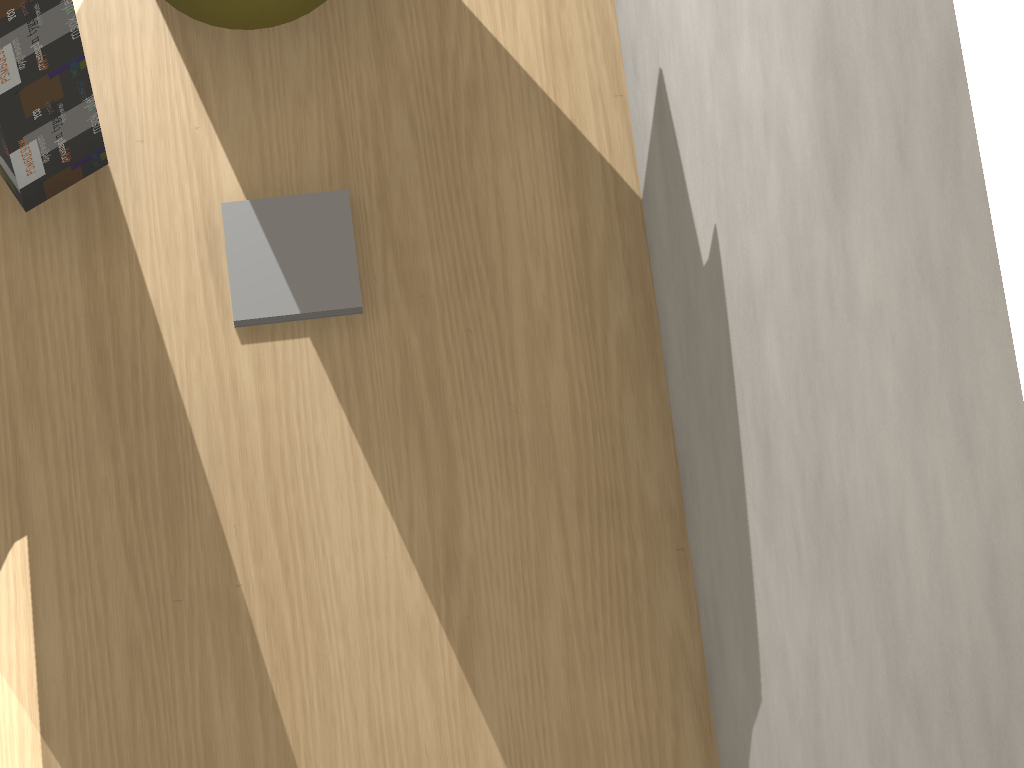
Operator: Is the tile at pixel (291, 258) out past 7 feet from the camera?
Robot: No.
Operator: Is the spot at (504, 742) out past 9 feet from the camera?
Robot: No.
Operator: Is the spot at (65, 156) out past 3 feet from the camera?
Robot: Yes.
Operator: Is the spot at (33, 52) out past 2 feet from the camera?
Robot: Yes.
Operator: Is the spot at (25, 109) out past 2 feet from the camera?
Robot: Yes.
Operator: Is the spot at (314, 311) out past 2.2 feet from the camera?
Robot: Yes.
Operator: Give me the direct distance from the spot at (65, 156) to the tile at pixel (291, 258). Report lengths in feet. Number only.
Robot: 0.3
